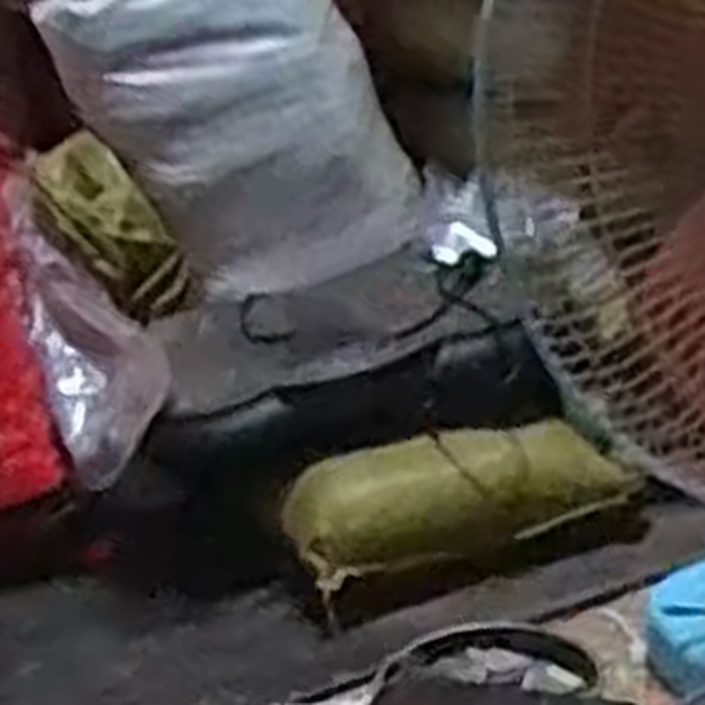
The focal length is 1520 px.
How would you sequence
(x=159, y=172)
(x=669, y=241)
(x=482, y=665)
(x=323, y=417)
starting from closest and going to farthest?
(x=669, y=241), (x=482, y=665), (x=323, y=417), (x=159, y=172)

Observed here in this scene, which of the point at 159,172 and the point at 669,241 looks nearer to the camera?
the point at 669,241

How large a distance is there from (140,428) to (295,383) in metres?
0.219

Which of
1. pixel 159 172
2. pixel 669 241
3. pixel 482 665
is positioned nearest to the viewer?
pixel 669 241

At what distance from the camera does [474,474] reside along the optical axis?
186.3 cm

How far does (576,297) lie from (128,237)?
1.414 m

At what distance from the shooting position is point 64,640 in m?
1.836

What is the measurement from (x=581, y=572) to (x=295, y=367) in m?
0.438

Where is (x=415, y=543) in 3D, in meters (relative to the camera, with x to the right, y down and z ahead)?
(0.076, 0.231, 1.827)

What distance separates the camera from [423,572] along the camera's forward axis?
181.5 cm

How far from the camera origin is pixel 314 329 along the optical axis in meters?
1.985

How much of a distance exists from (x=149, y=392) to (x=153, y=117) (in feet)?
1.259

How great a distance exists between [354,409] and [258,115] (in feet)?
1.501

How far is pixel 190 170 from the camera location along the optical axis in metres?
2.056

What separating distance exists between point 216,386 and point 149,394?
8.4 cm

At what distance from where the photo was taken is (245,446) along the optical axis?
1.882m

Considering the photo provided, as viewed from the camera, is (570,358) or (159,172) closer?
(570,358)

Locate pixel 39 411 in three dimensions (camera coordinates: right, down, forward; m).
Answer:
(-0.393, 0.076, 1.942)

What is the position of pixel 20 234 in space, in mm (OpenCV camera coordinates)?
(-434, -152, 2049)

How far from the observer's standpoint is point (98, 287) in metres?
2.109

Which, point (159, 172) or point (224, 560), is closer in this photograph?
point (224, 560)

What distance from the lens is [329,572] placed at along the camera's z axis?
176.4 cm

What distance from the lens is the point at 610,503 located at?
189.6 cm
